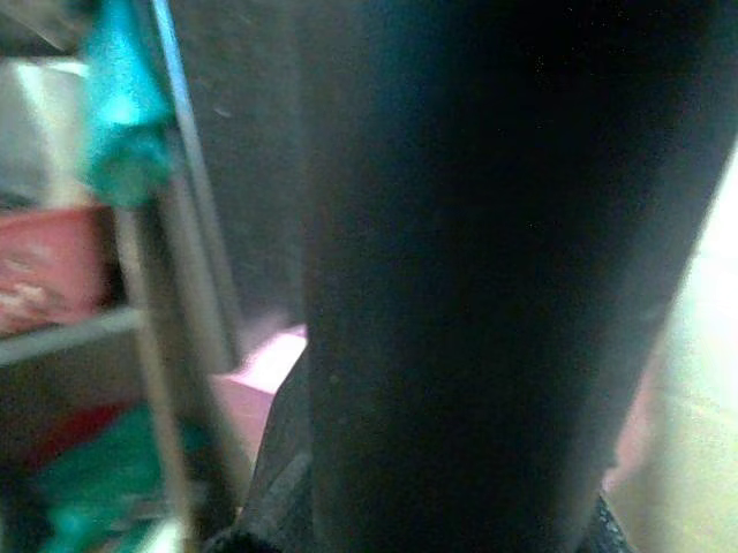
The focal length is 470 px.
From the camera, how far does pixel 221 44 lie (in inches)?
11.88

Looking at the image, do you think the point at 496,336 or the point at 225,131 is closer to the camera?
the point at 496,336

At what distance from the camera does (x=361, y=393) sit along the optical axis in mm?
62

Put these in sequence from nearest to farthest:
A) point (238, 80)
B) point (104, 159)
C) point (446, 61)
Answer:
point (446, 61)
point (238, 80)
point (104, 159)

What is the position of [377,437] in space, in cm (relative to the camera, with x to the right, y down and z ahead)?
(0.1, 2.2, 6.2)

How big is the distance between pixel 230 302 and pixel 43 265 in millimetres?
276

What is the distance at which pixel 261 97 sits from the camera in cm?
31.7

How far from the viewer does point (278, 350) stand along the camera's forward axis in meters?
0.33

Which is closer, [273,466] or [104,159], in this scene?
[273,466]

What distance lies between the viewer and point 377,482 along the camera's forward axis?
64 mm

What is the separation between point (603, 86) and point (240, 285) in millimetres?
307

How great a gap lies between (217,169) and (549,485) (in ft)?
0.97

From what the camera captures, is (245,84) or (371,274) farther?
(245,84)

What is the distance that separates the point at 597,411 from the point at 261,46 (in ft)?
1.04

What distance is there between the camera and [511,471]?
61mm

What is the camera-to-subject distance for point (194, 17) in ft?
0.96

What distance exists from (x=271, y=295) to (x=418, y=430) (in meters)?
0.29

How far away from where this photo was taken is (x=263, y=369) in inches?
12.62

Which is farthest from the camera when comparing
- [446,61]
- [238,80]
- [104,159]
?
[104,159]

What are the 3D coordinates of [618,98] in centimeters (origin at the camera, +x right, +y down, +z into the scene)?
(2.6, -1.8, 4.9)

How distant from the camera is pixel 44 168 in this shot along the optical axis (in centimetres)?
46.0

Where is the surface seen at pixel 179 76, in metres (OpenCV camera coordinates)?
(-0.119, -0.124, 0.295)
